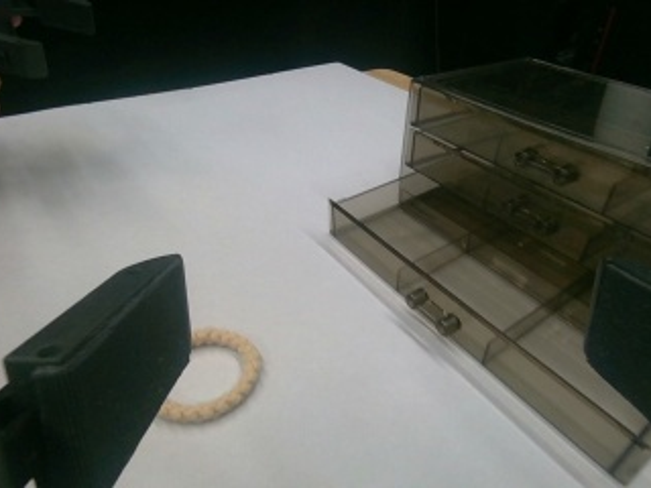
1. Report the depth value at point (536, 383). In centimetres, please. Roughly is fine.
21
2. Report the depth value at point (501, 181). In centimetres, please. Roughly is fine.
27
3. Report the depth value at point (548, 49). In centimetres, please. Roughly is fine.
173
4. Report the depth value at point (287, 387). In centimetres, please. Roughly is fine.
22
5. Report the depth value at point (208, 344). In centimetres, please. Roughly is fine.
25
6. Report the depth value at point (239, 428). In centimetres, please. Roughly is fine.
21
